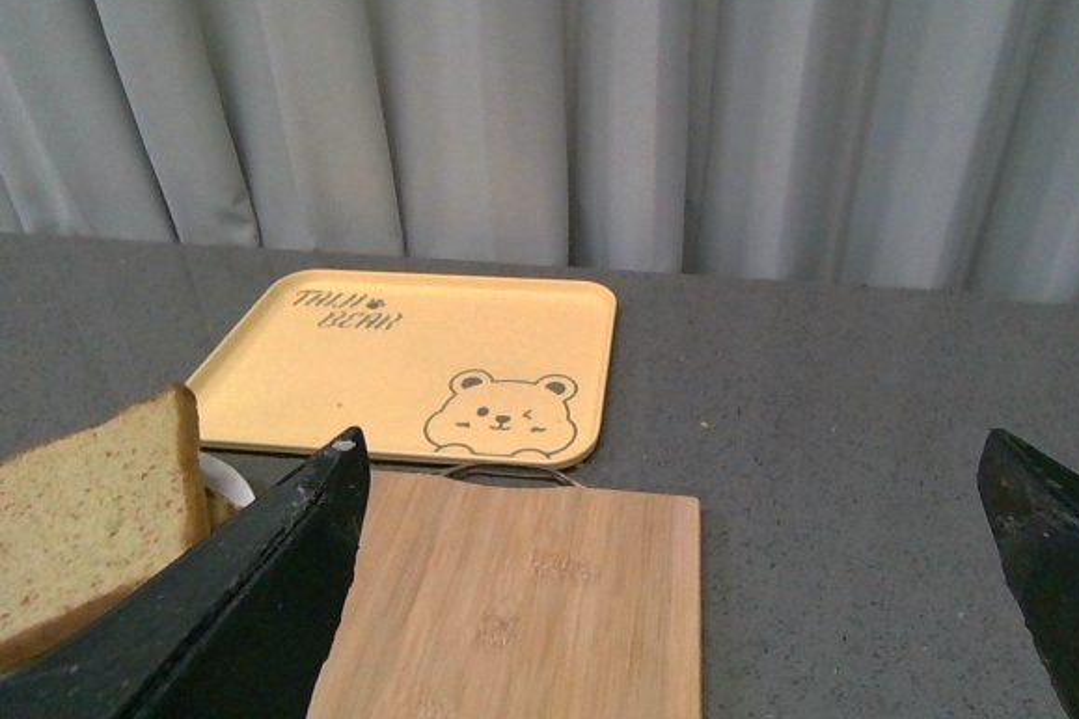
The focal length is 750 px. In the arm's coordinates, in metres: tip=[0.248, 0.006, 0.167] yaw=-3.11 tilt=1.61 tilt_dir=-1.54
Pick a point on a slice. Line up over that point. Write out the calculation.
Slice: at (105, 503)
Going straight down, the gripper lands: below the image
Offset right in the image ~ -0.259 m
Offset up in the image ~ 0.190 m
Image right, in the arm's axes = (cos(yaw), sin(yaw)) = (cos(-3.11), sin(-3.11)) = (-1.000, -0.032)
Image up, in the arm's axes = (-sin(yaw), cos(yaw)) = (0.032, -1.000)
Move = offset right * image right + offset up * image up = -0.259 * (-1.000, -0.032) + 0.190 * (0.032, -1.000) = (0.265, -0.182) m
New position = tip + move = (0.248, 0.006) + (0.265, -0.182) = (0.513, -0.176) m
Length of the move = sqrt(0.265**2 + (-0.182)**2) = 0.321 m
Lined up before the move (within 0.02 m)? 0.321 >= 0.02, so no
